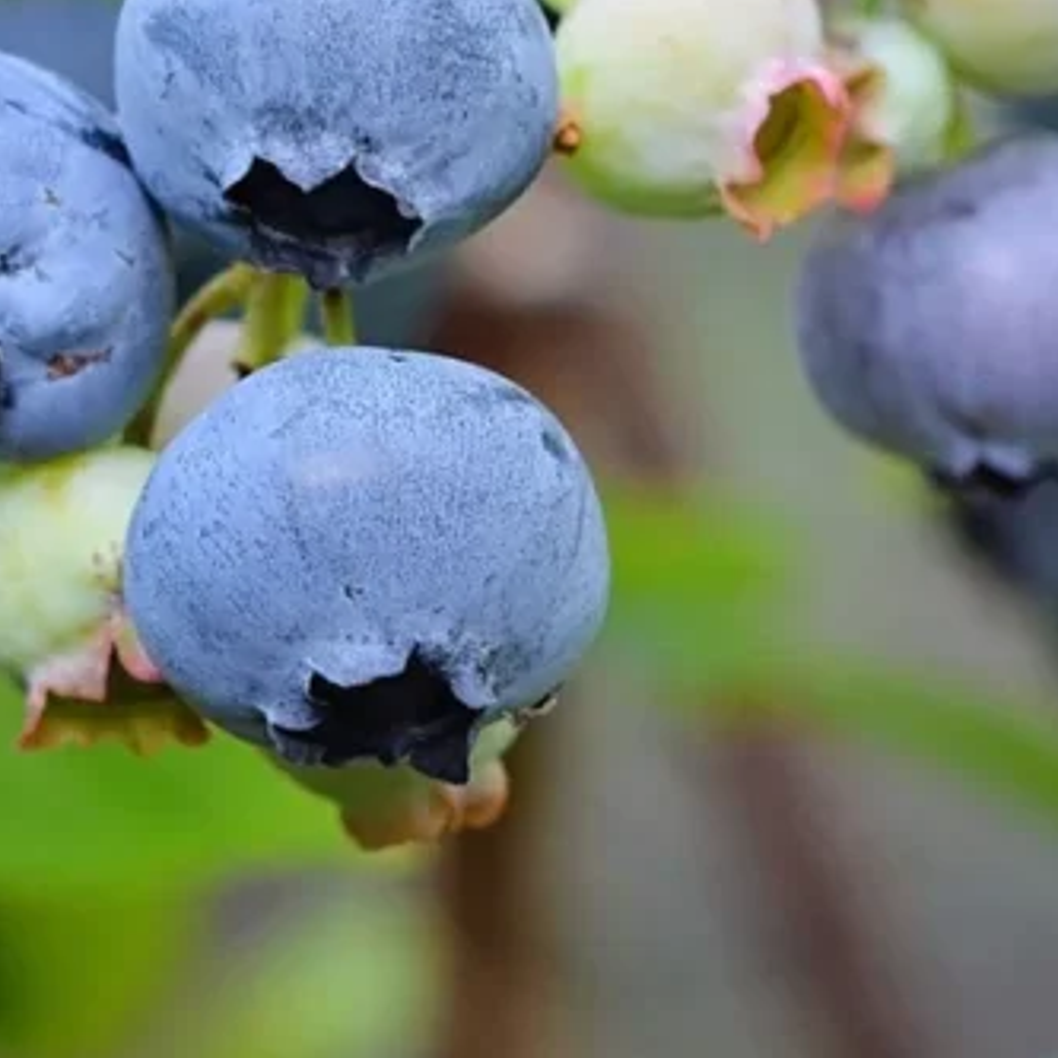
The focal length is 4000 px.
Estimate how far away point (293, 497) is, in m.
0.118
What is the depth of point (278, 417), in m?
0.119
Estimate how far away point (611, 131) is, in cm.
13.3
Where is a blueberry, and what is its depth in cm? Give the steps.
Location: (366, 560)
Edges: (125, 579), (602, 541)
Size in pixels = sqrt((602 - 125)**2 + (579 - 541)**2) = 479 px
Actual size ~ 1.4 cm
Depth = focal length * actual size / size in pixels = 4000 * 1.4 / 479 = 11.7 cm
